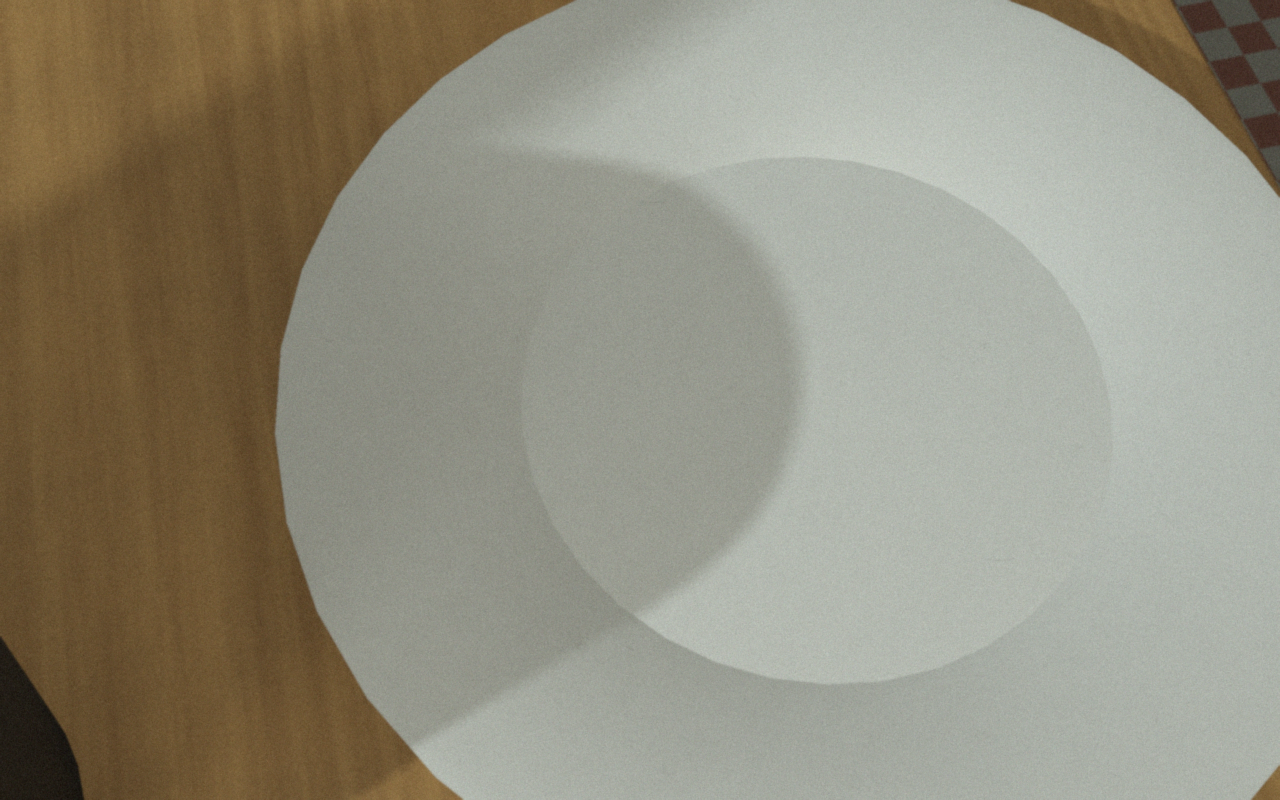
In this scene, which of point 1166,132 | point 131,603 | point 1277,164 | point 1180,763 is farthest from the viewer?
point 1277,164

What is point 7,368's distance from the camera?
0.231 metres

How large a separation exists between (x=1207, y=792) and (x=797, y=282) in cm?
10.3

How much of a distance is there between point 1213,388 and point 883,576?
0.064m

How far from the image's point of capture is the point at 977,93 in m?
0.246

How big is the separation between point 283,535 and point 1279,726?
0.153 metres

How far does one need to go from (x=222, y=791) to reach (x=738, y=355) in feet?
0.350

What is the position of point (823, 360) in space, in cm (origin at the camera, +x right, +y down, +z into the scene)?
(3.1, -0.7, 22.9)

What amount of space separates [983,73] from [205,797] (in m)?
0.181

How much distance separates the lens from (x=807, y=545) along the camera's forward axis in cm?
21.3

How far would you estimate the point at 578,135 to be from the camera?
9.53 inches

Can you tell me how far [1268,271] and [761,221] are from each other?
3.39 inches

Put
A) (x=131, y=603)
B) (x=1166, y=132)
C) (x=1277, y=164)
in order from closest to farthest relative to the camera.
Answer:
(x=131, y=603)
(x=1166, y=132)
(x=1277, y=164)

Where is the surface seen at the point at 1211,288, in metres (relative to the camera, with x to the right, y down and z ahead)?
(0.097, -0.019, 0.227)

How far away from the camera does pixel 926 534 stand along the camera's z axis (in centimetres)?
21.4

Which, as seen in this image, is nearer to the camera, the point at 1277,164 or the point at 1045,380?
the point at 1045,380

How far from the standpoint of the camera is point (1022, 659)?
203 mm

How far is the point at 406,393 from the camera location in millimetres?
217

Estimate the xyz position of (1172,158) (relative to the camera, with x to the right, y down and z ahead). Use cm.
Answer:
(9.4, -4.3, 23.7)

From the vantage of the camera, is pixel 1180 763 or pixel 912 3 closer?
pixel 1180 763

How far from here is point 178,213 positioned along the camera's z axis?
0.246m

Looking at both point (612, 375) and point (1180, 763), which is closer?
point (1180, 763)

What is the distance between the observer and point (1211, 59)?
54.50 inches
